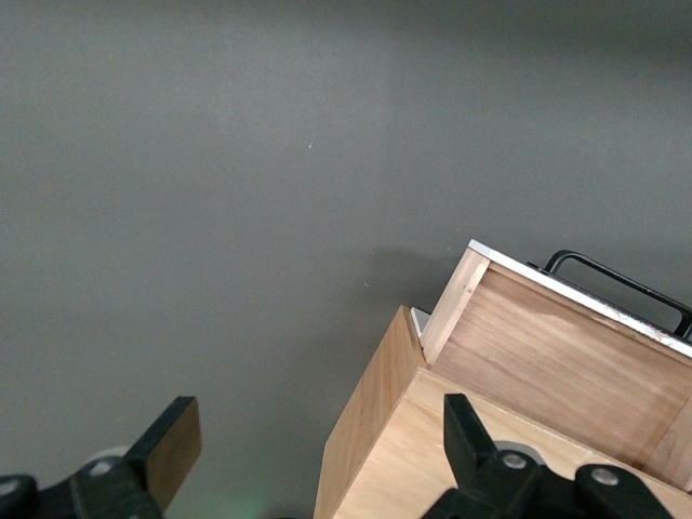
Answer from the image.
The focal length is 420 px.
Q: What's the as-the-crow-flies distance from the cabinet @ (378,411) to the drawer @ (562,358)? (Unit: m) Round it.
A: Somewhere around 0.22 m.
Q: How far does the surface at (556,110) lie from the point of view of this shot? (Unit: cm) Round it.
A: That's 54 cm.
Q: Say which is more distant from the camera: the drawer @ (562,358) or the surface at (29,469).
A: The surface at (29,469), it's more distant.
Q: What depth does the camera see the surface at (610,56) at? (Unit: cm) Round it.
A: Close to 52 cm.
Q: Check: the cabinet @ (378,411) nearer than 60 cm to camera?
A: Yes.
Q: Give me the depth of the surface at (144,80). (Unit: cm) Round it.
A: It's roughly 55 cm from the lens.
